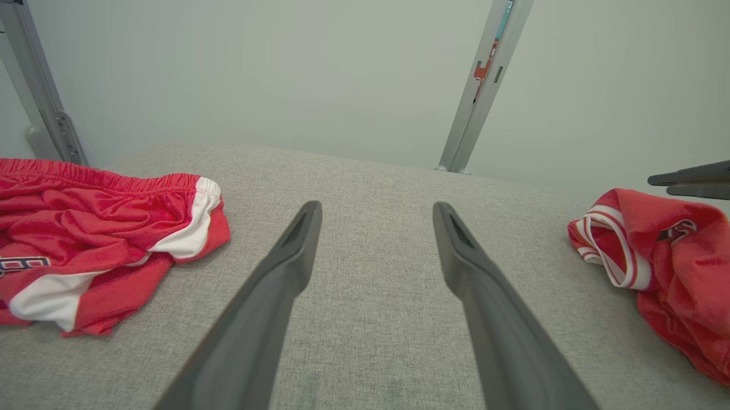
[request] From the camera, how far is the spot at pixel <67, 118>? Use a full sentence.
[reply] The z-distance from the camera to the spot at pixel <67, 118> is 668 mm.
[request] Based on this photo, what's the distance between the spot at pixel <67, 118> and the spot at pixel <409, 220>? Use a full sentence.
[reply] The distance separating the spot at pixel <67, 118> and the spot at pixel <409, 220> is roughly 914 mm.
[request] Say the depth of the spot at pixel <393, 274>. Use a full sentence.
[reply] The camera's distance to the spot at pixel <393, 274> comes out to 229 mm.
[request] Who's closer to the camera, the spot at pixel <540, 219> or the spot at pixel <610, 296>? Use a full sentence.
[reply] For the spot at pixel <540, 219> versus the spot at pixel <610, 296>, closer to the camera is the spot at pixel <610, 296>.
[request] how far behind the spot at pixel <409, 220>, depth-wise, is the spot at pixel <582, 119>? Use a full sentence.
[reply] The extra depth of the spot at pixel <582, 119> over the spot at pixel <409, 220> is 369 mm.
